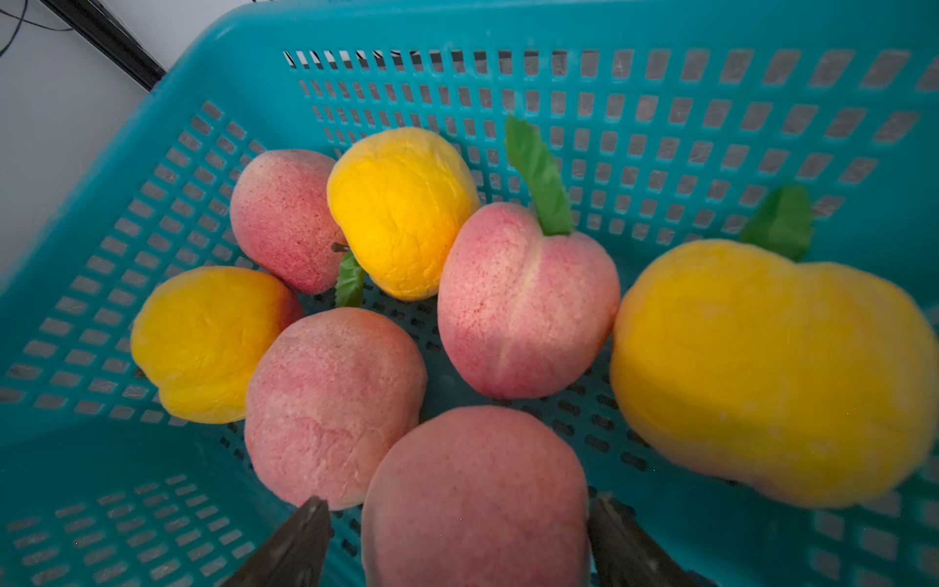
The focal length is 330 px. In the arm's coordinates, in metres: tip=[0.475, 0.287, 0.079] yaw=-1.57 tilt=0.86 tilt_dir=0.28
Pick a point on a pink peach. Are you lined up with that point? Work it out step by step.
Pink peach: at (475, 487)
Spot straight below the gripper: (477, 482)
Gap right in the picture ≈ 0.002 m
Gap up in the picture ≈ 0.000 m
Picture right, in the arm's axes = (cos(yaw), sin(yaw)) = (cos(-1.57), sin(-1.57)) = (0.001, -1.000)
Picture up, in the arm's axes = (-sin(yaw), cos(yaw)) = (1.000, 0.001)
Move = gap right × picture right + gap up × picture up = 0.002 × (0.001, -1.000) + 0.000 × (1.000, 0.001) = (0.000, -0.002) m
New position = tip + move = (0.475, 0.287) + (0.000, -0.002) = (0.475, 0.285) m
Length of the move = √(0.000² + (-0.002)²) = 0.002 m
Lined up (within 0.02 m)? 0.002 < 0.02, so yes
